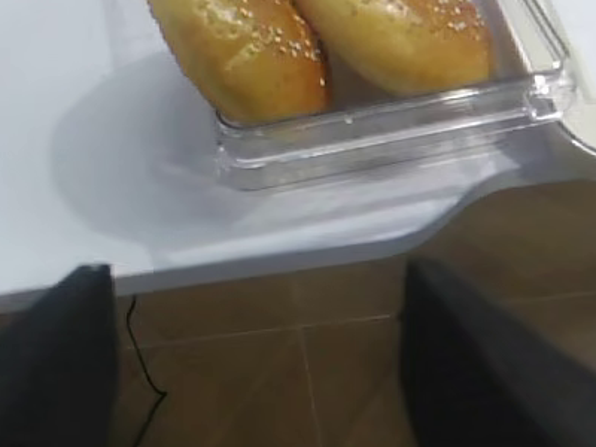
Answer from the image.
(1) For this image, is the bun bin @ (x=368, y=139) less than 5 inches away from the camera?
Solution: no
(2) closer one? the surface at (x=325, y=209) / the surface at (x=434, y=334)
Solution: surface at (x=434, y=334)
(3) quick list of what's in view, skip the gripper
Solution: two seeded bread rolls, clear bin, white surface, tiled floor, thin black cord
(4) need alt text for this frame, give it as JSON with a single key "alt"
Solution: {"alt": "Two seeded bread rolls in a clear bin on a white surface, with dark gripper fingers below"}
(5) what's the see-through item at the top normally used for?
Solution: It's normally used for holding or storing small things such as food.
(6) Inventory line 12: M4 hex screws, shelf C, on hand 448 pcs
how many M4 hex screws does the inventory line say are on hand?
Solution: The line says 448 pcs are on hand.
